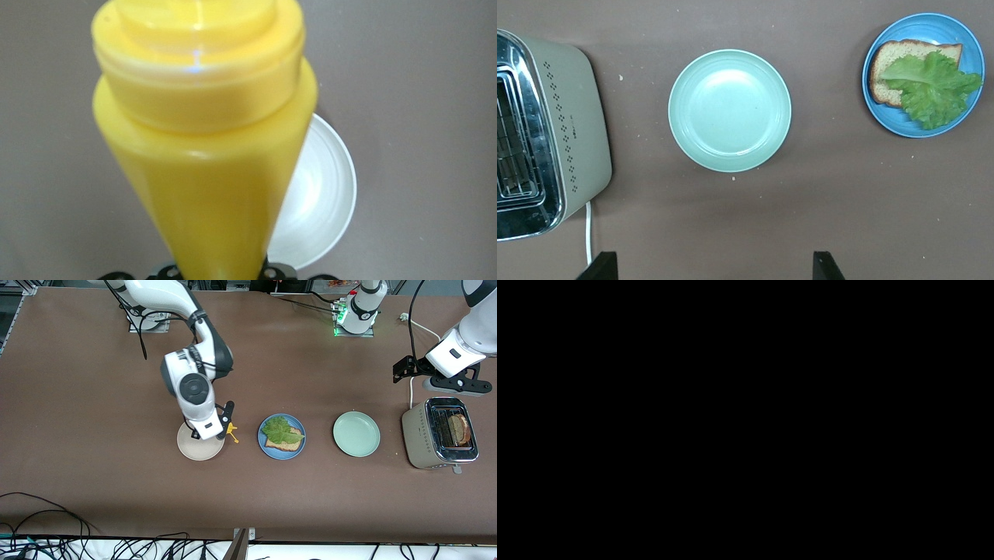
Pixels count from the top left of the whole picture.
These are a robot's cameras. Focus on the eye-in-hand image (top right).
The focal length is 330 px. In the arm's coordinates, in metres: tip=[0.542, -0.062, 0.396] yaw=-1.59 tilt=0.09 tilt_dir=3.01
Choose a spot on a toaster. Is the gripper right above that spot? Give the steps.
Toaster: pixel (573, 138)
Going straight down, the gripper lands at: (733, 128)
Offset right in the picture ≈ -0.208 m
Offset up in the picture ≈ 0.011 m (as if seen from straight overhead; perspective puts the point's pixel below the landing spot)
Picture right, in the arm's axes = (cos(yaw), sin(yaw)) = (cos(-1.59), sin(-1.59)) = (-0.019, -1.000)
Picture up, in the arm's axes = (-sin(yaw), cos(yaw)) = (1.000, -0.019)
Move = offset right × picture right + offset up × picture up = -0.208 × (-0.019, -1.000) + 0.011 × (1.000, -0.019) = (0.015, 0.208) m
New position = tip + move = (0.542, -0.062) + (0.015, 0.208) = (0.557, 0.146) m
Length of the move = √(0.015² + 0.208²) = 0.209 m
Lined up (within 0.02 m)? 0.209 ≥ 0.02, so no
